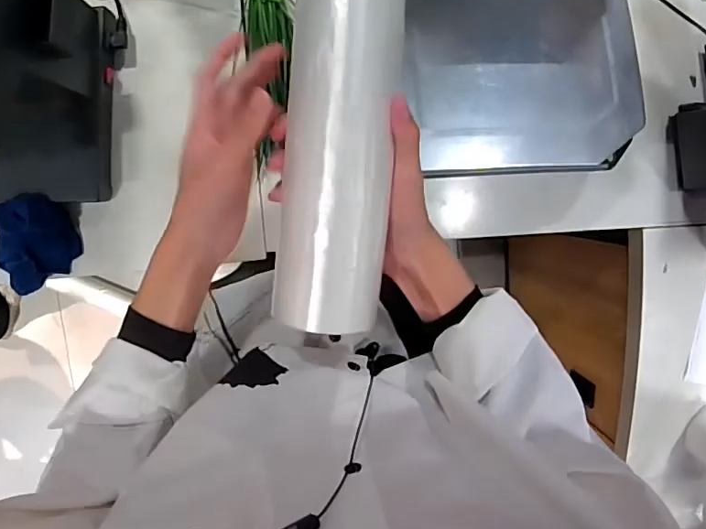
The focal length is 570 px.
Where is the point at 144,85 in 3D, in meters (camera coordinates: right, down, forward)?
(-0.288, -0.258, 0.731)

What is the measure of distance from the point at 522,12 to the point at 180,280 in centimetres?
51.6

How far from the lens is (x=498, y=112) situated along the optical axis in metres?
0.64

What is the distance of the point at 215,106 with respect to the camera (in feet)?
1.34

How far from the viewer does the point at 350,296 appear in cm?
40.4

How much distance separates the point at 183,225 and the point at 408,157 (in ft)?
0.55

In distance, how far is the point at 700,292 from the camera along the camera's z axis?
0.85m

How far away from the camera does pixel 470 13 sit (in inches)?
24.32

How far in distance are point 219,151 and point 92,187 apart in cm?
39.7

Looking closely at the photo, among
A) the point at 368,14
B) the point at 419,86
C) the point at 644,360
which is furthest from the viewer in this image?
the point at 644,360

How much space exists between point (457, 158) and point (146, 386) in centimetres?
43.6

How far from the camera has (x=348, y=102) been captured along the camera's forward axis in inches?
14.56

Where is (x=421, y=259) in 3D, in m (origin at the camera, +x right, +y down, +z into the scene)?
(0.053, -0.004, 0.436)

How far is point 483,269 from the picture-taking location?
1685mm

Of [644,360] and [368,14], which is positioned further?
[644,360]

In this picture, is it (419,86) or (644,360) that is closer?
(419,86)

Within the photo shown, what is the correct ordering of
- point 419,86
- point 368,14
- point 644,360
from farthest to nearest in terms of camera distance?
point 644,360 > point 419,86 > point 368,14

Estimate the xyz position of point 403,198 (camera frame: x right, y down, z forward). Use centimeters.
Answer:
(3.7, -4.8, 41.1)

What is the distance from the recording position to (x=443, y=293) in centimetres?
44.8

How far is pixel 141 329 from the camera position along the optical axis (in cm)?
40.6

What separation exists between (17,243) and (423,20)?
0.61 m

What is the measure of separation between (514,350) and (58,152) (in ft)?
1.92

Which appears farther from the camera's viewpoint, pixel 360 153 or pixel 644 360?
pixel 644 360
